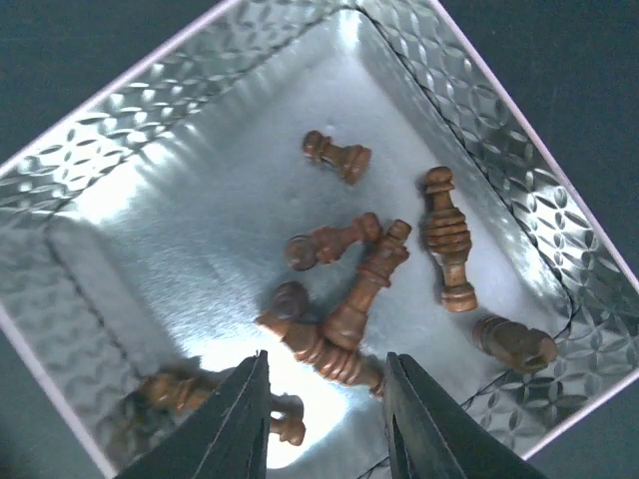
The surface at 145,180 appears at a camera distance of 17.0 centimeters.
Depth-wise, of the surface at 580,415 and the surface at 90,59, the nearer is the surface at 580,415.
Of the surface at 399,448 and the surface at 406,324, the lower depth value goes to the surface at 399,448.
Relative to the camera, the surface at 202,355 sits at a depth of 16.9 centimeters.
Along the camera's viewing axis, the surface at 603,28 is 17.0 centimeters out.
